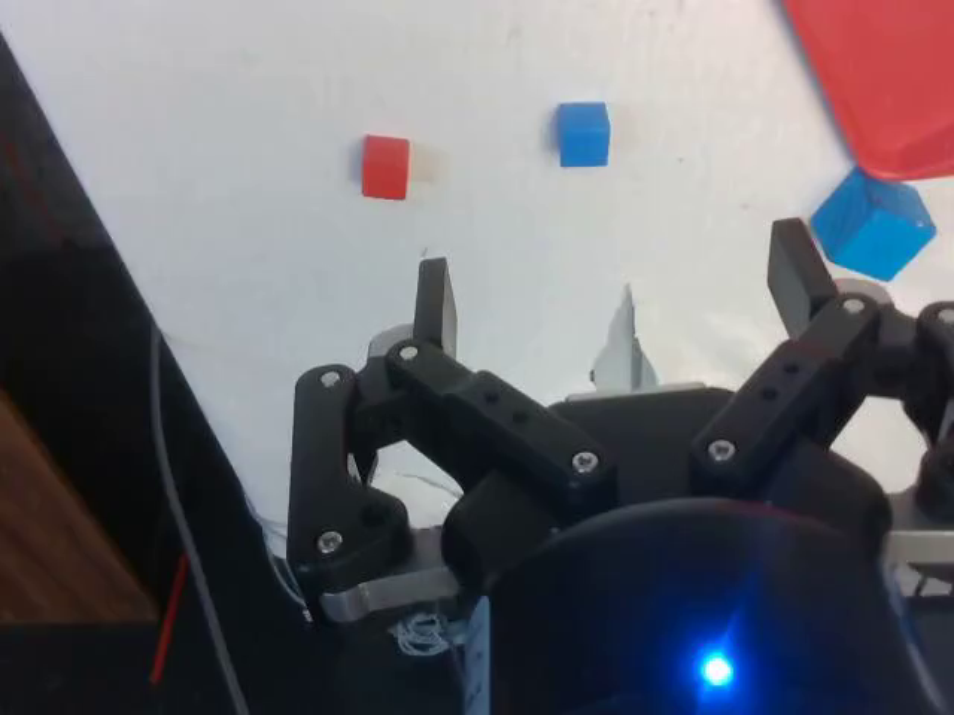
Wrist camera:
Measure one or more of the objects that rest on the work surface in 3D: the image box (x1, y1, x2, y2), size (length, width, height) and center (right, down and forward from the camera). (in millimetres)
small blue cube: [556, 103, 611, 167], [32, 27, 28], [66, -141, 576] mm
small red cube: [362, 136, 410, 200], [30, 27, 30], [-59, -125, 596] mm

